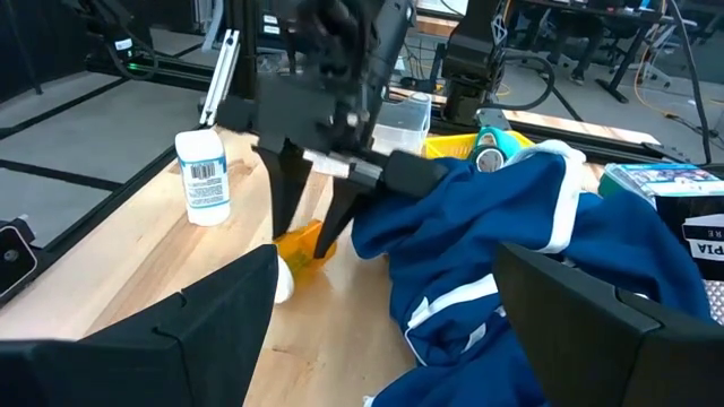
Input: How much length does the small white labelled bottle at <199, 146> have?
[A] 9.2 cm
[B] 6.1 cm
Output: A
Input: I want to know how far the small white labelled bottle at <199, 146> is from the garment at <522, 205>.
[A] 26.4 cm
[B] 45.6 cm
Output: A
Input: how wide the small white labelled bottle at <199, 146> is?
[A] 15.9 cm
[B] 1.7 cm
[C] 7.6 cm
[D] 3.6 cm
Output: D
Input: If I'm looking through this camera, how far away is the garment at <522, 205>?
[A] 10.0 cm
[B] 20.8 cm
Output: B
